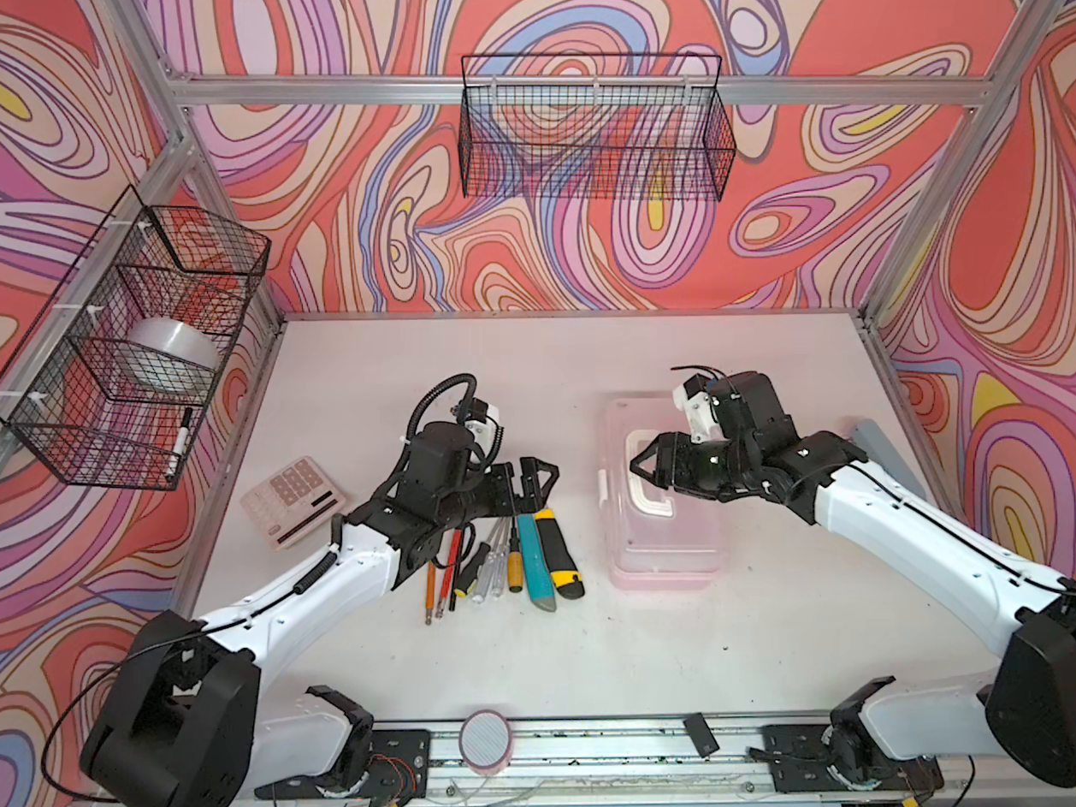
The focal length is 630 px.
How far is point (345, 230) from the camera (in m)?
1.134
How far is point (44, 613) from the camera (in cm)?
70.1
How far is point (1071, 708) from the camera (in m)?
0.409
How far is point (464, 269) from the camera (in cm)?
120.4
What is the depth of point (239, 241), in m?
0.875
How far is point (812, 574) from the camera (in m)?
0.905
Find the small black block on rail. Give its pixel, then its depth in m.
(705, 743), 0.764 m
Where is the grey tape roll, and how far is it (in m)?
(168, 337), 0.755 m
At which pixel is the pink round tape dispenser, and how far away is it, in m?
(487, 743), 0.715 m
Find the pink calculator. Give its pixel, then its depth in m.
(294, 500), 0.951 m
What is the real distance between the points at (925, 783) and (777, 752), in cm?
16.8
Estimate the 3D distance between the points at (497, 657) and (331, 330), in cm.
73.2
